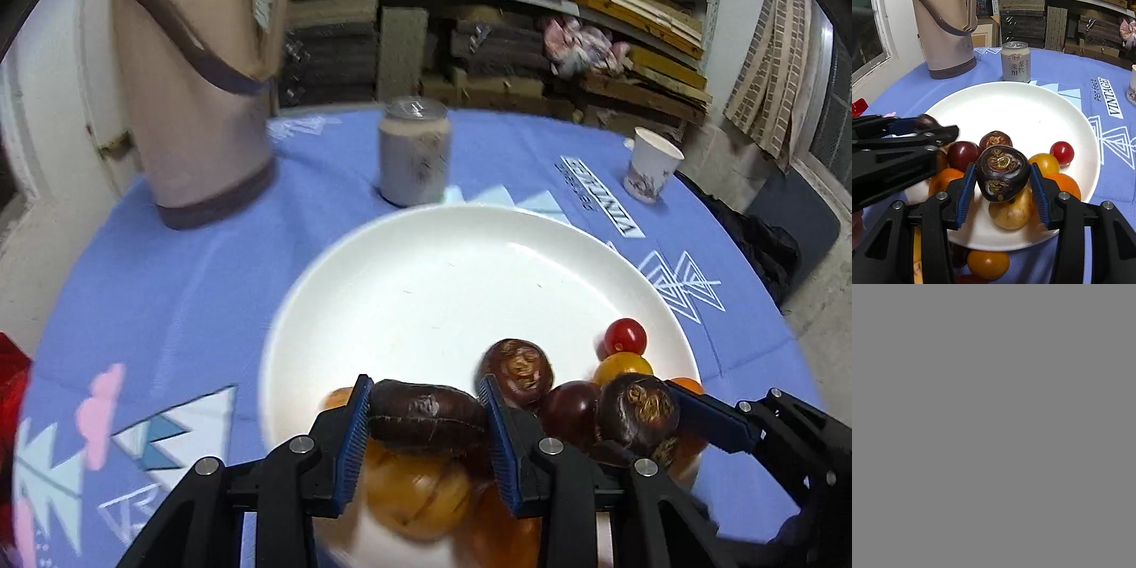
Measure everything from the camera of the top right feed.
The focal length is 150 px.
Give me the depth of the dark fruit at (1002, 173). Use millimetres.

103 millimetres.

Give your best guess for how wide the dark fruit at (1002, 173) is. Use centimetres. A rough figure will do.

4 centimetres.

